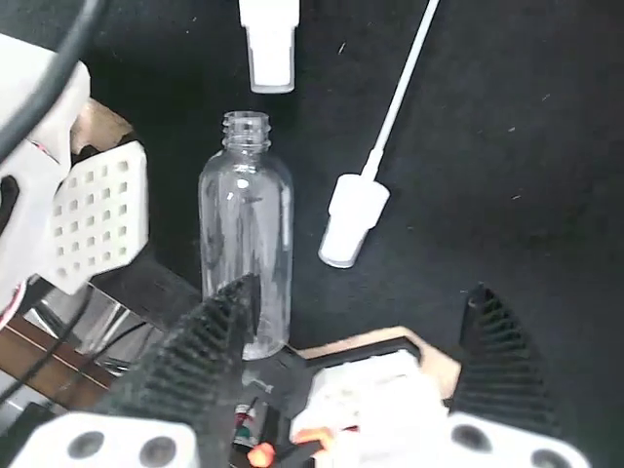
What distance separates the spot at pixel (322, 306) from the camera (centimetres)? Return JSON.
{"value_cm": 24}

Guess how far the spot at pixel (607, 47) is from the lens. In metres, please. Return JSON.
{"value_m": 0.18}

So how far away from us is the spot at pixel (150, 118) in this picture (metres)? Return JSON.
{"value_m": 0.21}

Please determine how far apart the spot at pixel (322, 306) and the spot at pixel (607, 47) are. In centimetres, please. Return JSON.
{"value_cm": 17}

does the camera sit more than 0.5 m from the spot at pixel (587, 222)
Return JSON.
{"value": false}

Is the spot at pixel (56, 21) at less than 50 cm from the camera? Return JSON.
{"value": true}

